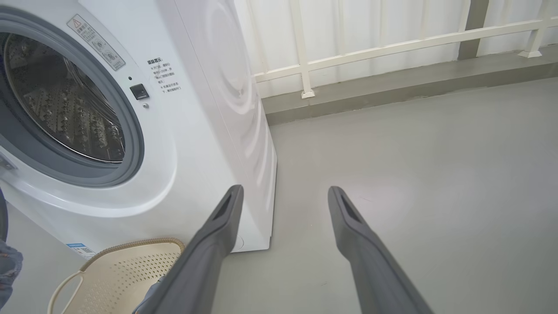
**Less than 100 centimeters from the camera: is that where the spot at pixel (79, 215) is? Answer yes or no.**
yes

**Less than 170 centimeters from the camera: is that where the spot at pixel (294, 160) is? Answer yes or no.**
yes

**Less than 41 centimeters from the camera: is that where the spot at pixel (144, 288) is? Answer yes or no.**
no

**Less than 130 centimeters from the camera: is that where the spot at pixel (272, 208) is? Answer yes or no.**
yes

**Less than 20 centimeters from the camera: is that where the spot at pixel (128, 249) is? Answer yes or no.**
no

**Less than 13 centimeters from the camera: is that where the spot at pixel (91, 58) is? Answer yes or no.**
no

